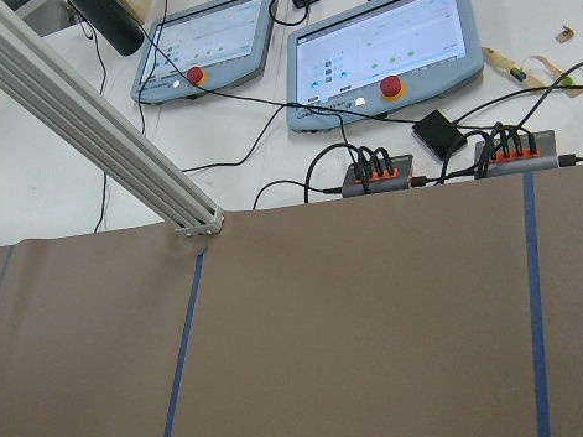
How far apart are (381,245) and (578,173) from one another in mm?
208

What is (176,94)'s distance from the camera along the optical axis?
1068 mm

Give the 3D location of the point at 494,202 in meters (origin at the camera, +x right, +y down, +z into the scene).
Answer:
(0.212, -0.016, 0.610)

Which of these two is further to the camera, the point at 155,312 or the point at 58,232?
the point at 58,232

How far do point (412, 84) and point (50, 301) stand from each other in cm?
61.8

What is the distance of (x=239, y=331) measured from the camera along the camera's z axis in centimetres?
66.9

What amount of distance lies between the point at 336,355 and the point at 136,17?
96.4 centimetres

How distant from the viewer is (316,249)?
0.678 metres

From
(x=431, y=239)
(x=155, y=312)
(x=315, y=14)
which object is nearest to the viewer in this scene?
(x=431, y=239)

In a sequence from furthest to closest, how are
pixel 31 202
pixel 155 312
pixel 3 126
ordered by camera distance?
pixel 3 126 > pixel 31 202 > pixel 155 312

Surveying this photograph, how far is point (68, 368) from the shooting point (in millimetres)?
759

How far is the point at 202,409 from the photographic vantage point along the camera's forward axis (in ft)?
2.106

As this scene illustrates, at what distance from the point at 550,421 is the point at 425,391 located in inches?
4.28

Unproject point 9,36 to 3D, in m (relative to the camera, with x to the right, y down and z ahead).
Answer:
(-0.238, -0.153, 0.479)

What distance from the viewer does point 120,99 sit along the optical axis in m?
1.193

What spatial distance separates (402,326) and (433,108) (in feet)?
1.203

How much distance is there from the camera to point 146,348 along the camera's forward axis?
71.7cm

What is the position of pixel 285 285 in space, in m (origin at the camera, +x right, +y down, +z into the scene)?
(-0.007, 0.079, 0.673)

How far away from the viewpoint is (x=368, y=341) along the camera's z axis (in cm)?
59.7

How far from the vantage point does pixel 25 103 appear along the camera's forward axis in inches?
21.52

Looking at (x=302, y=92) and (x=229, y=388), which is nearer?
(x=229, y=388)

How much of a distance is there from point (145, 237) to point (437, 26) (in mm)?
525

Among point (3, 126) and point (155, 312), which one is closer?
point (155, 312)
